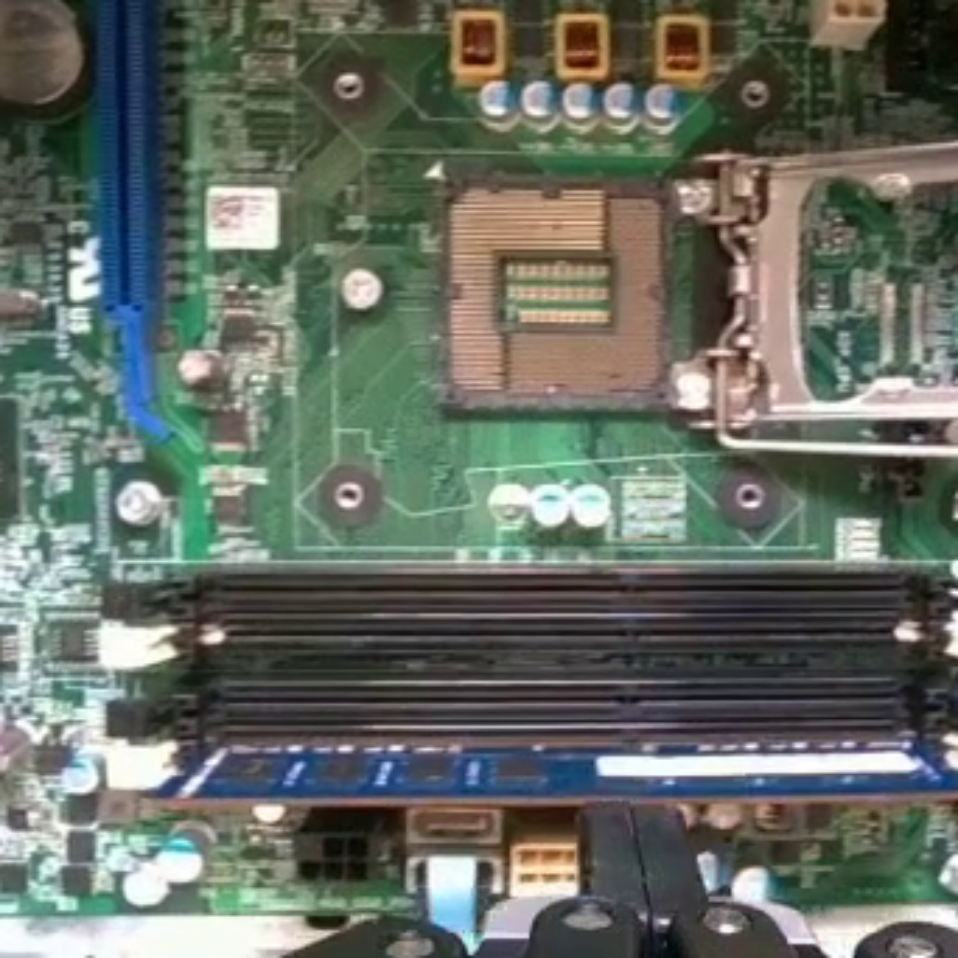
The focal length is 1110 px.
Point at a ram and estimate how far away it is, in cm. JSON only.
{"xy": [553, 771], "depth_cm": 18.9}
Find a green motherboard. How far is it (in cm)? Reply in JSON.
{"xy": [357, 488], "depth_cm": 20.6}
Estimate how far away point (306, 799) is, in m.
0.176
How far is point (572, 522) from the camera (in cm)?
20.8
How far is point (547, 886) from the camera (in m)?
0.200
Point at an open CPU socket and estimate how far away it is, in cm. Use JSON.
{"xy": [553, 292], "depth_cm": 20.5}
